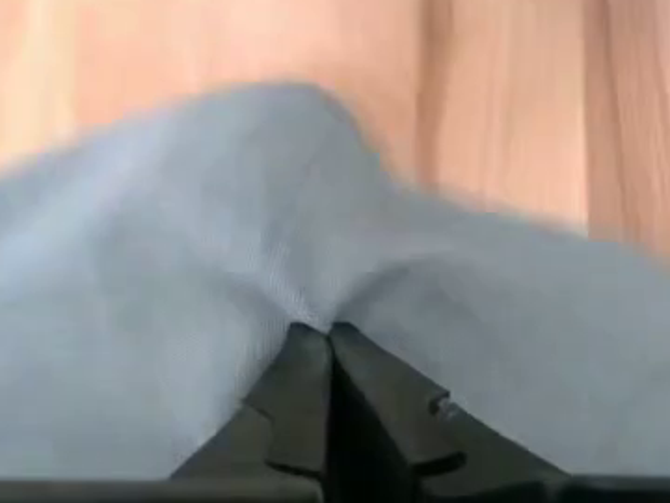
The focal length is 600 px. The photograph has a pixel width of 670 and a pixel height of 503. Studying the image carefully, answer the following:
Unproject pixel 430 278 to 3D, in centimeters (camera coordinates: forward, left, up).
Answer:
(16.2, -2.5, -0.7)

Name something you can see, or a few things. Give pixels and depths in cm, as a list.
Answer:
- towel (133, 269): 16.2 cm

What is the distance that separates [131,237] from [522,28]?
0.475 feet

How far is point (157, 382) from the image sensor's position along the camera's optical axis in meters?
0.159

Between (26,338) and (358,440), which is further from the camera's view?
(26,338)

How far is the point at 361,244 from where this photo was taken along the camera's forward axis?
16.2cm

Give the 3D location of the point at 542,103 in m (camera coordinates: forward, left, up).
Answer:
(0.202, -0.066, 0.047)

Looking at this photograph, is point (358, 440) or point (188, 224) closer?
point (358, 440)

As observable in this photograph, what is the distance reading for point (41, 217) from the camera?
0.168m

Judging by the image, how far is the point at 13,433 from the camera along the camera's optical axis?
6.40 inches

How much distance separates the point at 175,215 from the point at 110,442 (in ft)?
0.213

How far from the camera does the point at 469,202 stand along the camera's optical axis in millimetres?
188

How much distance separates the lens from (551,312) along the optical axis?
0.170 meters

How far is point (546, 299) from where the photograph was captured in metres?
0.170

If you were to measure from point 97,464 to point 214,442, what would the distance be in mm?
115

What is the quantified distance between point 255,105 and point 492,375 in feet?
0.326

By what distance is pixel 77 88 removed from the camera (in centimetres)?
20.9

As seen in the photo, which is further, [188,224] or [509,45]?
[509,45]
